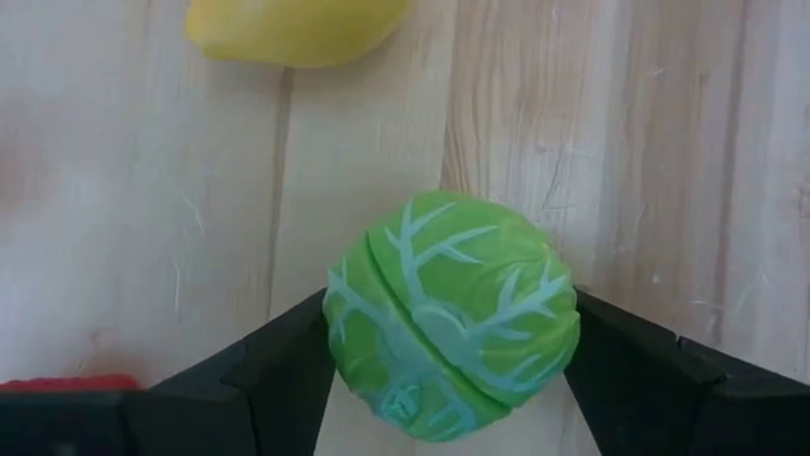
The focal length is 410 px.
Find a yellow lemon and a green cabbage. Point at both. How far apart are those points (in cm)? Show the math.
Yellow lemon: pixel (294, 29), depth ≈ 8.8 cm
Green cabbage: pixel (452, 314), depth ≈ 7.5 cm
Offset across the image ≈ 6.7 cm
Depth offset = 8.8 - 7.5 = 1.3 cm
Distance = √(offset across the image² + depth offset²) = √(6.7² + 1.3²) = 6.8 cm
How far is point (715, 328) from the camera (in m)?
0.11
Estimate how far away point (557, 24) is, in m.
0.11
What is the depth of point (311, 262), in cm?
11.5
